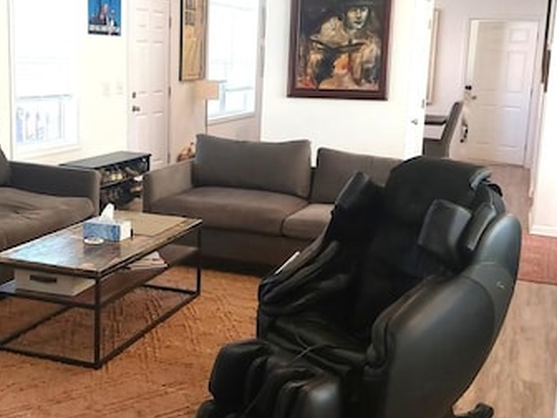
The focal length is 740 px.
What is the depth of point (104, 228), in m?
3.762
